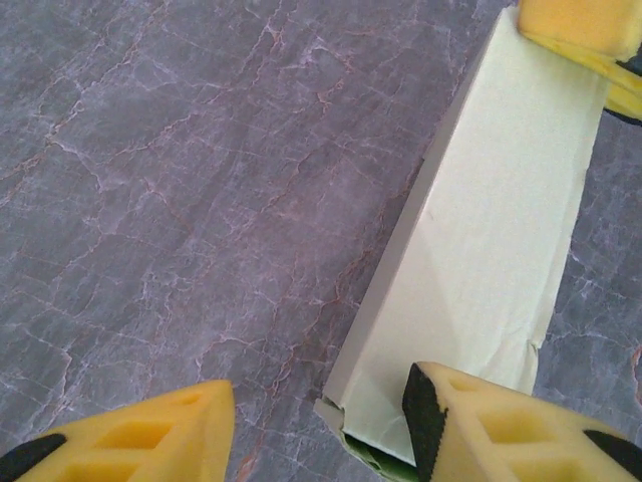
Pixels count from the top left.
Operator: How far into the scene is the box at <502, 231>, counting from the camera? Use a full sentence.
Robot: In camera coordinates, the box at <502, 231> has a depth of 111 millimetres.
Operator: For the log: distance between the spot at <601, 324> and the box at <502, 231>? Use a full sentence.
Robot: The estimated distance from the box at <502, 231> to the spot at <601, 324> is 151 millimetres.
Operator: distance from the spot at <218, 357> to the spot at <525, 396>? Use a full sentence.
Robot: Measured point to point, the spot at <218, 357> and the spot at <525, 396> are 143 millimetres apart.
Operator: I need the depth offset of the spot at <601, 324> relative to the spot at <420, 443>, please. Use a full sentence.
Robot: Depth-wise, the spot at <601, 324> exceeds the spot at <420, 443> by 126 millimetres.
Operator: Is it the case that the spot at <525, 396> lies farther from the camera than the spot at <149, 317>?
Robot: Nope.
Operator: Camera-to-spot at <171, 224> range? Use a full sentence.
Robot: Along the camera's viewing axis, the spot at <171, 224> is 201 millimetres out.
